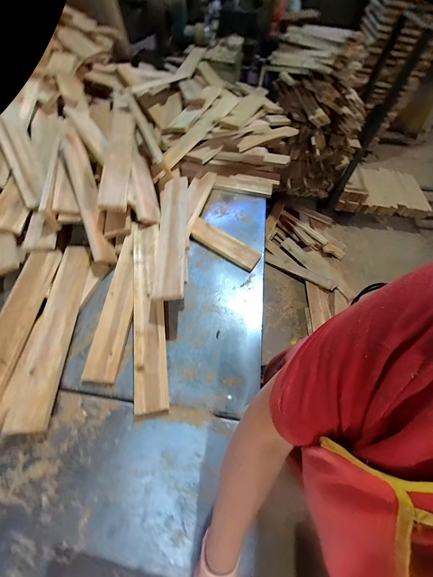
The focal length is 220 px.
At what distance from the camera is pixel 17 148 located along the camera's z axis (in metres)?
0.765

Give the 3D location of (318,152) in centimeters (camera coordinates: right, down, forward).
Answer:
(69.8, -92.6, 153.2)

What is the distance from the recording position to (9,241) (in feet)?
2.266

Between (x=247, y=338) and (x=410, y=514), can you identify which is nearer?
(x=410, y=514)

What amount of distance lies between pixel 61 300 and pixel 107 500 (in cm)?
49.3

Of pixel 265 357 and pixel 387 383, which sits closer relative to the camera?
pixel 387 383

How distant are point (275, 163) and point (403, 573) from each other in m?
1.173

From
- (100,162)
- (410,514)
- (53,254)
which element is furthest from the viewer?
(100,162)

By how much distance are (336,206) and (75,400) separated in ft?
7.601

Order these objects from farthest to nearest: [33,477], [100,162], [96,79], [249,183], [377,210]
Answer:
[377,210]
[96,79]
[249,183]
[100,162]
[33,477]

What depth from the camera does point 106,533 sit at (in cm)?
43.8

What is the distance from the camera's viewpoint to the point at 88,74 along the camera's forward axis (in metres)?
1.219

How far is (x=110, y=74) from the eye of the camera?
1234 millimetres

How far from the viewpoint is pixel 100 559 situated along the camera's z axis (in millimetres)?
422

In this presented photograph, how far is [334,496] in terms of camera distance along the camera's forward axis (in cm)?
19.3

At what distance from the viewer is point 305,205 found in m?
2.134

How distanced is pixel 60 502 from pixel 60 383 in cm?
23.1

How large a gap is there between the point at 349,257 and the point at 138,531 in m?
2.060

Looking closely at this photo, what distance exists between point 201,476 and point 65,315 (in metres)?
0.535

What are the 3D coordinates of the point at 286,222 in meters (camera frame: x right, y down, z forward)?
(0.626, -0.588, 2.011)

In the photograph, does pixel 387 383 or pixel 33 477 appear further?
pixel 33 477

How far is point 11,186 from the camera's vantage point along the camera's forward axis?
0.728 metres

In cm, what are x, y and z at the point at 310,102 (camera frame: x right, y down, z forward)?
(61.6, -122.4, 147.5)
